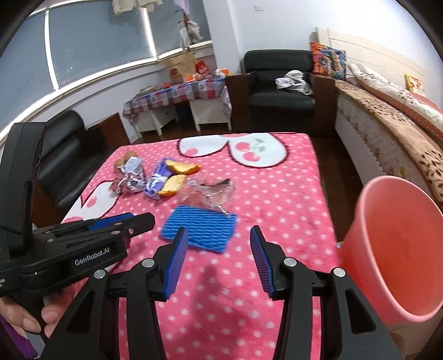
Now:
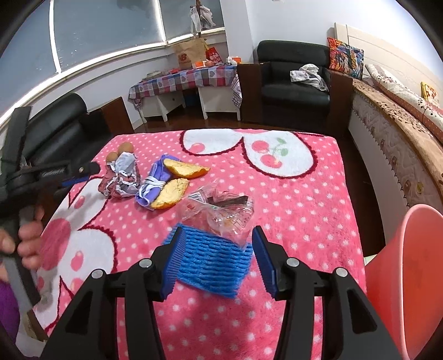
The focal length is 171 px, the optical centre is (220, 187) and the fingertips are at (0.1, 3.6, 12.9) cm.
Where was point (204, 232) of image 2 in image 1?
[199, 208]
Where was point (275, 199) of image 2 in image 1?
[253, 183]
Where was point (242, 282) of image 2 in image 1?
[229, 240]
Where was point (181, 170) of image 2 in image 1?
[179, 168]
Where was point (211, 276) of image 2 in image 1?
[204, 236]
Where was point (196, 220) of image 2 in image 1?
[193, 201]
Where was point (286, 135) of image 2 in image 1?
[264, 135]
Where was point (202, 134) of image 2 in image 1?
[195, 141]
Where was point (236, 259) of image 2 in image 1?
[223, 224]
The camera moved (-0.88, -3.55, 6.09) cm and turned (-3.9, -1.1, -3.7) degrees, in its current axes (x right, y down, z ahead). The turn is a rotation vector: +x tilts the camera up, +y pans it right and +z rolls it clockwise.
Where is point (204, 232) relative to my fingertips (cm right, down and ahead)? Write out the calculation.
In image 1: (199, 208)
Lens distortion: small
With the camera's turn undone = (199, 208) rotated by (3.9, 1.1, 3.7) degrees = (202, 195)
Shift in y = 195 - 232 = -37 px
Pixels from centre = 195 - 187 = 8 px
Depth = (focal length * move down - pixels from centre * move ahead) / shift = (171 * (-3.55) - 8 * 6.09) / (-37) = (-607.05 - 48.72) / (-37) = -655.77 / (-37) = 17.7 cm
Right of the camera = (x - centre x) * depth / focal length = (204 - 220) * 17.7 / 171 = -1.7 cm
Down from the camera = (y - centre y) * depth / focal length = (232 - 187) * 17.7 / 171 = 4.7 cm
Offset = (right, down, depth) - fingertips = (-1.7, 4.7, 17.7) - (0.1, 3.6, 12.9) = (-1.8, 1.1, 4.8) cm
Would closing now pinch that exact spot? no
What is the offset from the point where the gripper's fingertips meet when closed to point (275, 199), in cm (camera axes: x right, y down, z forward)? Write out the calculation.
In image 1: (253, 183)
Lens distortion: small
With the camera's turn undone = (253, 183) rotated by (3.9, 1.1, 3.7) degrees = (257, 174)
Shift in y = 174 - 199 = -25 px
Pixels from centre = 174 - 187 = -13 px
Depth = (focal length * move down - pixels from centre * move ahead) / shift = (171 * (-3.55) - (-13) * 6.09) / (-25) = (-607.05 - (-79.17)) / (-25) = -527.88 / (-25) = 21.1 cm
Right of the camera ≈ 7.0 cm
Down from the camera ≈ 1.4 cm
Offset = (right, down, depth) - fingertips = (7.0, 1.4, 21.1) - (0.1, 3.6, 12.9) = (6.9, -2.2, 8.2) cm
Would closing now pinch that exact spot? no
